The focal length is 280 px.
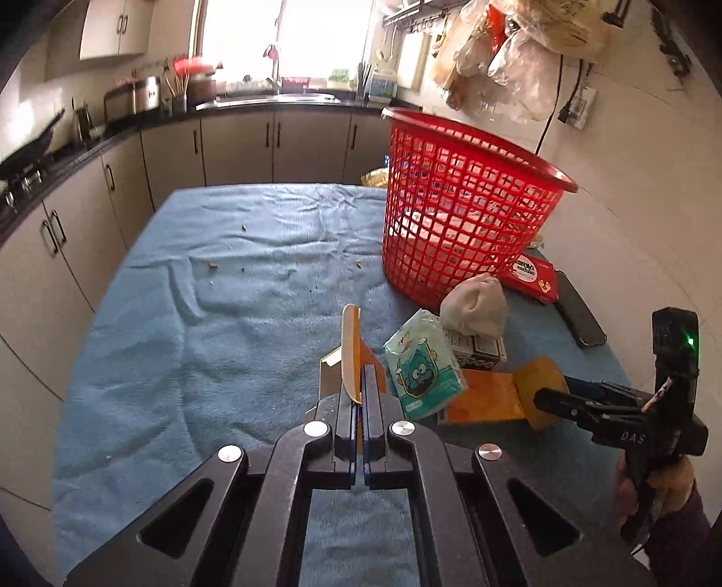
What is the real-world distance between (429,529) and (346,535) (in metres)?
0.143

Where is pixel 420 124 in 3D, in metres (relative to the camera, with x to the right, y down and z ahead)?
(0.045, -0.131, 0.173)

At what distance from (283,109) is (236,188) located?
0.895 m

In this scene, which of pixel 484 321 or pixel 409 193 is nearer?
pixel 484 321

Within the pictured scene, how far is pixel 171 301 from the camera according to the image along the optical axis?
0.243 meters

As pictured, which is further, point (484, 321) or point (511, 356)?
point (511, 356)

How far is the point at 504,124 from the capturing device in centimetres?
63.0

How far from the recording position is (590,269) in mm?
447

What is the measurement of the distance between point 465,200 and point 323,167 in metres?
1.263

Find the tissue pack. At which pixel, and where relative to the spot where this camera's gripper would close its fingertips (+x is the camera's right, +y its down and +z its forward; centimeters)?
(424, 366), offset (4.8, 1.3, 6.6)

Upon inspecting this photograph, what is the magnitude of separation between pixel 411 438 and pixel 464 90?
3.581ft

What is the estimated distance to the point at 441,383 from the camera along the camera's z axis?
0.181 meters

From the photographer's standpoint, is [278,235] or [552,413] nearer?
[552,413]

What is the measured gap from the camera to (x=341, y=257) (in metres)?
0.338

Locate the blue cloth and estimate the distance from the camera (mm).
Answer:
(226, 325), 238 mm

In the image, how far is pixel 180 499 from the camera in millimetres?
44

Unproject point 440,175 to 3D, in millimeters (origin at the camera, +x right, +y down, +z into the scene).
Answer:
(62, -97, 193)

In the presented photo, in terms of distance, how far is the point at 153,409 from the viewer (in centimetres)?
16.5

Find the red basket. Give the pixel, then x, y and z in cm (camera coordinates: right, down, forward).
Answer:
(465, 217), at (8.5, -6.7, 20.4)

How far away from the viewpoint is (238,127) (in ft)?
3.356
